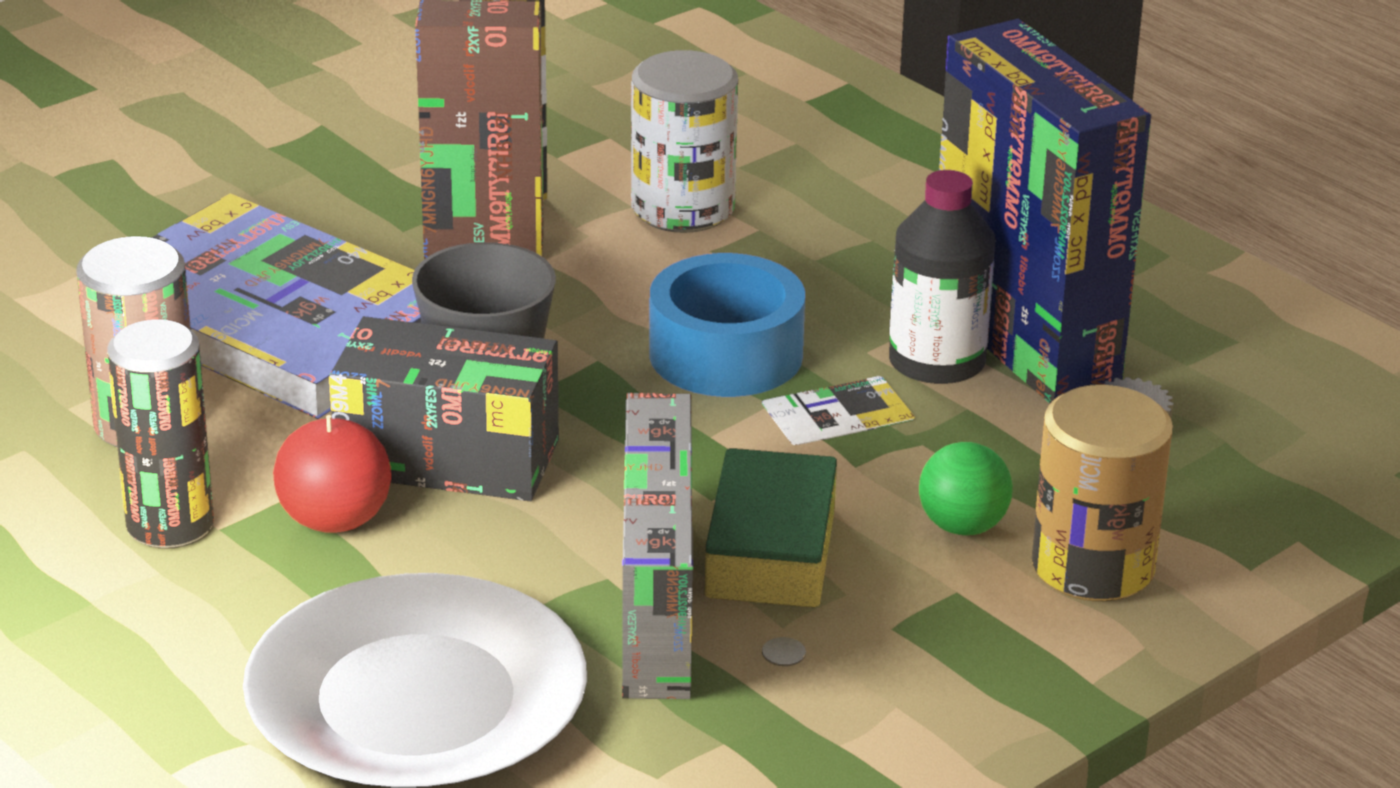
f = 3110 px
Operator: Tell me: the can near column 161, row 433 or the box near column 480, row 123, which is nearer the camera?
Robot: The can.
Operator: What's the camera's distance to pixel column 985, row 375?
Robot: 6.7 feet.
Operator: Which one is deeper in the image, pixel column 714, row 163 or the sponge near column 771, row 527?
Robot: Pixel column 714, row 163.
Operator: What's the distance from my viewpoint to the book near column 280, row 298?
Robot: 6.7 feet.
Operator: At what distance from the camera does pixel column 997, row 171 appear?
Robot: 6.6 feet.
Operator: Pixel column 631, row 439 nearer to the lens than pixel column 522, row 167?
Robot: Yes.
